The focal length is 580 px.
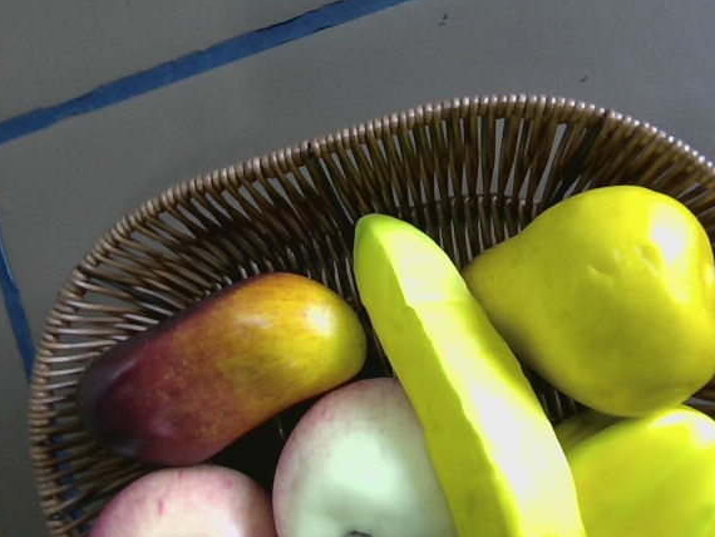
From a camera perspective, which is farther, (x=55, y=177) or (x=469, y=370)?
(x=55, y=177)

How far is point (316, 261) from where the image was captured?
0.858 feet

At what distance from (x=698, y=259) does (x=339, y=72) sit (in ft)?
0.540

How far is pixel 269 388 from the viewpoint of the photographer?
21.8 centimetres

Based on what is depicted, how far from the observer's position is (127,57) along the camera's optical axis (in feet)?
0.912

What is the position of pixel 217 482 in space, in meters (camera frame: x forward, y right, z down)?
(0.224, -0.053, 0.082)

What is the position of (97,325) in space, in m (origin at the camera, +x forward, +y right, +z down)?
(0.256, -0.113, 0.025)

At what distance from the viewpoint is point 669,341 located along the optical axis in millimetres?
170

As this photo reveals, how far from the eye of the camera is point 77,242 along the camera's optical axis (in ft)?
0.959

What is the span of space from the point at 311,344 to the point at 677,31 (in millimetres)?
194

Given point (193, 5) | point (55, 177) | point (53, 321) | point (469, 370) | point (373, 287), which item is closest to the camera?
point (469, 370)

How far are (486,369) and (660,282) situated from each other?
0.193 feet

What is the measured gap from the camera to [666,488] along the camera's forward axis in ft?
0.613

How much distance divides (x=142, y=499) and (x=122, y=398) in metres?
0.038

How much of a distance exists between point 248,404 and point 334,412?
0.034 metres

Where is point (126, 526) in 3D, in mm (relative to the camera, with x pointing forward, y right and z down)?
(210, -83, 92)

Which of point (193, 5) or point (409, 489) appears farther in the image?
point (193, 5)

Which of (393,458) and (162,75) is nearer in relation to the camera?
(393,458)

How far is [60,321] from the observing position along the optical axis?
24.7cm

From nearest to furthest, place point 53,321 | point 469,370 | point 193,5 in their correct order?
point 469,370 < point 53,321 < point 193,5

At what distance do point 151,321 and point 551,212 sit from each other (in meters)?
0.181

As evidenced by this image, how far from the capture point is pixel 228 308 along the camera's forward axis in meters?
0.219

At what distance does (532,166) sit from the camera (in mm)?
226
